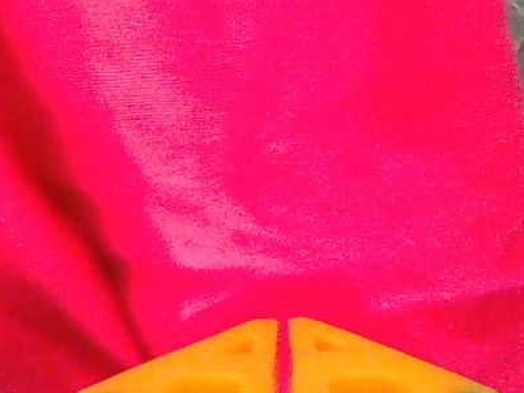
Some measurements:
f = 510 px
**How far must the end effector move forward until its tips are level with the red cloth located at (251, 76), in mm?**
45 millimeters or so.

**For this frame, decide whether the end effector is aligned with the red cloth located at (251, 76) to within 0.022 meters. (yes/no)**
no

